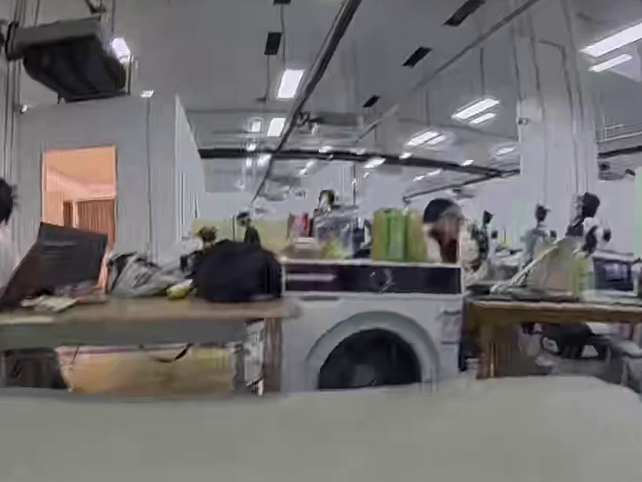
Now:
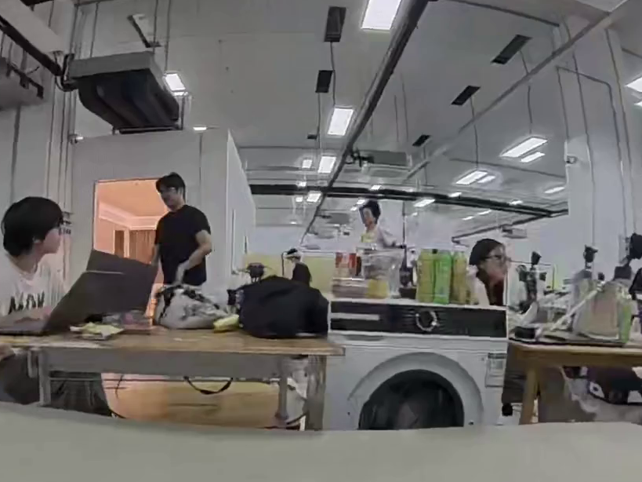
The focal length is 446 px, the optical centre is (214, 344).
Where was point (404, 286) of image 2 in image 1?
[357, 246]
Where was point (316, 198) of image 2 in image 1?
[265, 161]
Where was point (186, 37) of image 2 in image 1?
[133, 1]
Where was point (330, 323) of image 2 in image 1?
[284, 285]
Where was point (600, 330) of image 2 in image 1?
[555, 286]
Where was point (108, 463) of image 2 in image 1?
[67, 440]
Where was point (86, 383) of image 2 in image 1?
[41, 359]
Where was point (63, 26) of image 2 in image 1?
out of view
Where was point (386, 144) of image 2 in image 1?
[336, 105]
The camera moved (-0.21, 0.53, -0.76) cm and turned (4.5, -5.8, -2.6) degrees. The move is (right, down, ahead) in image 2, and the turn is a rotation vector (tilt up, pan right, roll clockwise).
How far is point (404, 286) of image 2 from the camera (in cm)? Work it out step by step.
Same point in image 1: (357, 246)
Lens distortion: too large to triangulate
Estimated depth ≈ 138.3 cm
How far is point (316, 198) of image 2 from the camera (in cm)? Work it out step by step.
Same point in image 1: (265, 161)
Lens distortion: too large to triangulate
Estimated depth ≈ 781.9 cm
